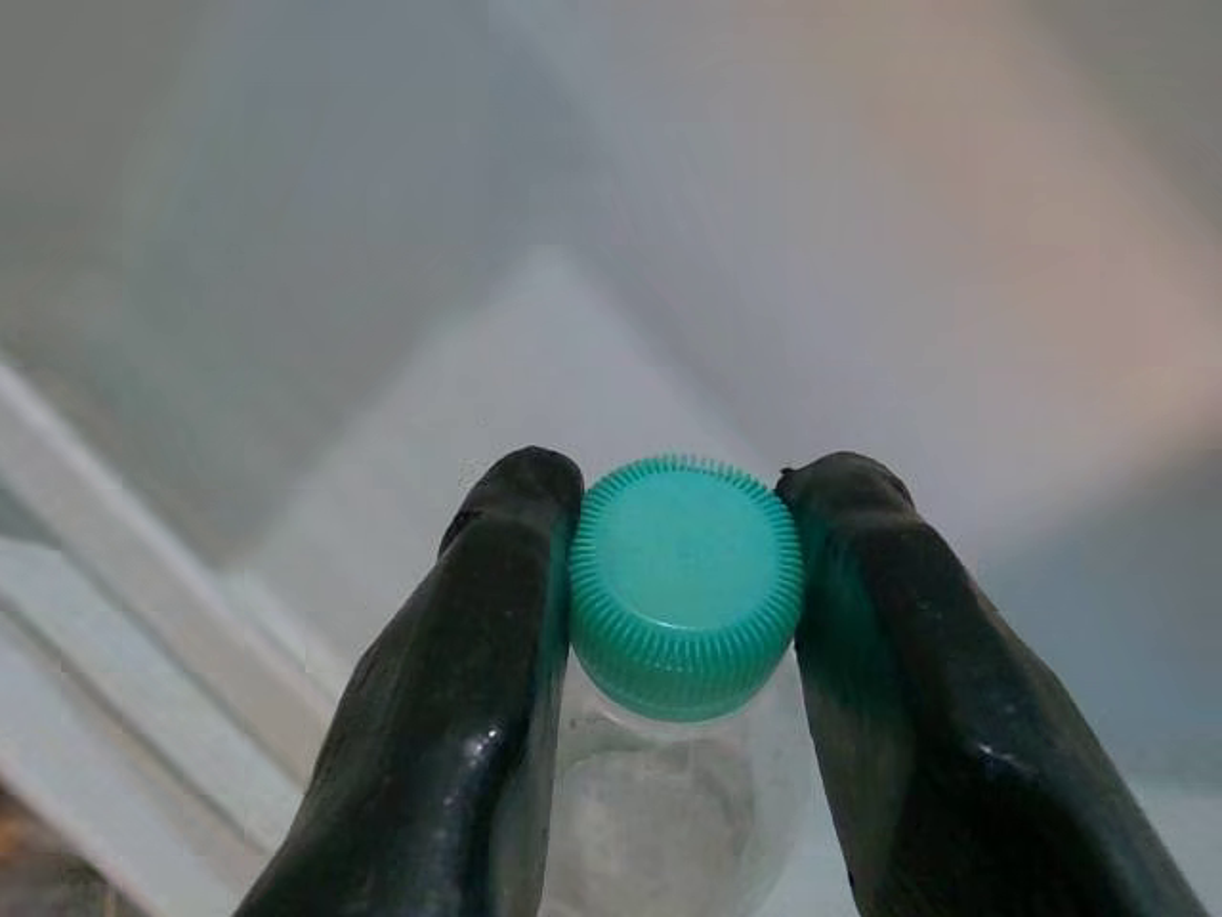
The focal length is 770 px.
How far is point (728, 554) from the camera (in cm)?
8.7
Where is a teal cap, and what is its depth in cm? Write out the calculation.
Pixel: (682, 583)
Edges: (687, 459), (687, 723)
Apparent size = 723 - 459 = 264 px
True size ≈ 3.1 cm
Distance = focal length × true size / apparent size = 770 × 3.1 / 264 = 9.0 cm
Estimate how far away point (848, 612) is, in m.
0.07
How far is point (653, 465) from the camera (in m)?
0.10
